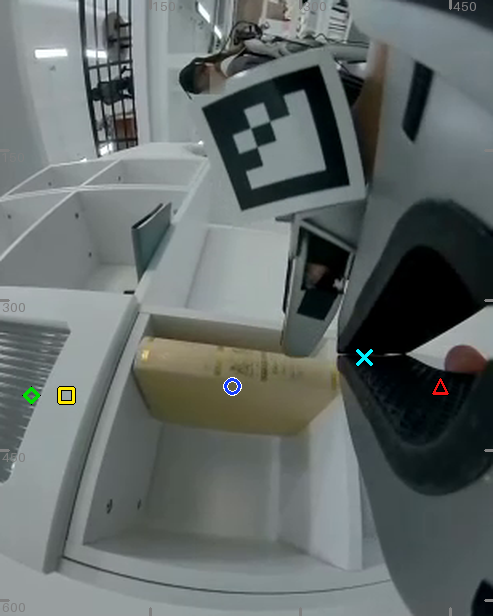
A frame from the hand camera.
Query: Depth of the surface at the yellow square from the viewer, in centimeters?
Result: About 17.8 cm
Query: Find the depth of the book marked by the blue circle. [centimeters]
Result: About 24.0 cm
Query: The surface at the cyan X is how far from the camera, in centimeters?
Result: About 10.2 cm
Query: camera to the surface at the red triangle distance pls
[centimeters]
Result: About 8.0 cm
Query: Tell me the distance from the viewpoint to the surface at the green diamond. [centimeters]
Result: About 17.5 cm
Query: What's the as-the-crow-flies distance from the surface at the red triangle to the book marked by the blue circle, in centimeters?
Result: About 19.2 cm
